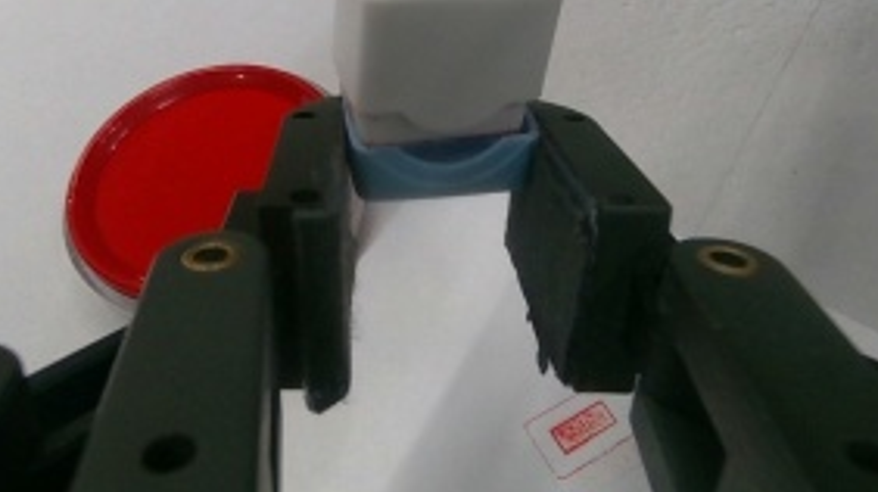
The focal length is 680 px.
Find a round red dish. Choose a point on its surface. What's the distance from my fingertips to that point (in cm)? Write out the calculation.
Where the fingertips would meet: pixel (416, 192), depth ≈ 10.8 cm
Round red dish: pixel (179, 151), depth ≈ 18.6 cm
Ahead = object depth − fingertip depth = 18.6 − 10.8 = 7.8 cm
Right of the fingertips ≈ -6.2 cm
Down from the fingertips ≈ -1.5 cm
Total distance = √(ahead² + right² + down²) = √(7.8² + (-6.2)² + (-1.5)²) = 10.1 cm
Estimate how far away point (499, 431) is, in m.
0.146
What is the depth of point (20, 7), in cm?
25.3
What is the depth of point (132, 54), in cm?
23.0
